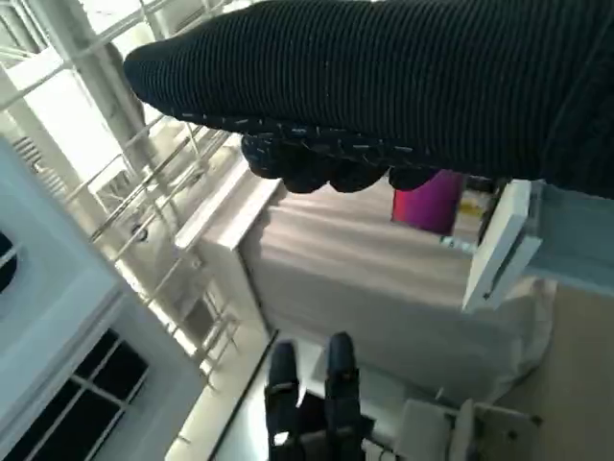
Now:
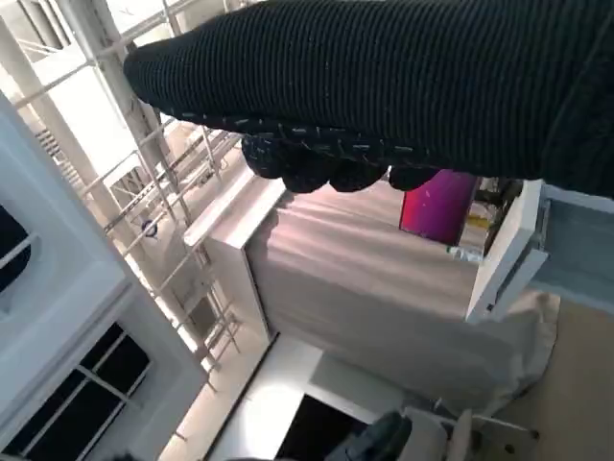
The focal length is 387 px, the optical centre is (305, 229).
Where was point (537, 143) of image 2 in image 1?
on the gripper
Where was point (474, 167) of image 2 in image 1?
on the gripper
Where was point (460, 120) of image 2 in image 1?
on the gripper
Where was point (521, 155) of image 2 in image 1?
on the gripper
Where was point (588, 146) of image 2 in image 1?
on the gripper
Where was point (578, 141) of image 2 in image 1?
on the gripper
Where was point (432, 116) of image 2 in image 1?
on the gripper
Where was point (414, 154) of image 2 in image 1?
on the gripper
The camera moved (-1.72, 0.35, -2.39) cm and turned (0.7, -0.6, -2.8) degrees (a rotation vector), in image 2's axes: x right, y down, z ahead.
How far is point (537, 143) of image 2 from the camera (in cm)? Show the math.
Same point in image 1: it moves with the camera, so can't triangulate
Depth by eye ≈ 6.0 cm
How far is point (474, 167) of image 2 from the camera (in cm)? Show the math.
Same point in image 1: it moves with the camera, so can't triangulate
Depth by eye ≈ 6.7 cm
